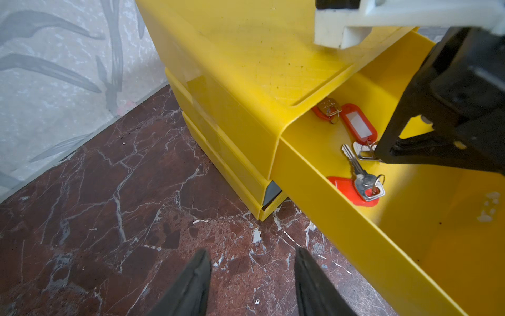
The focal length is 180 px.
How much should the hand move in the plane normal to the approach direction to point right at the red-tagged key @ (360, 126)? Round it.
Answer:
right 0.11 metres, then up 0.03 metres
How far forward along the approach axis does the red-tagged key @ (360, 126) sit relative to the gripper's fingertips? Round it.
Answer:
0.11 metres
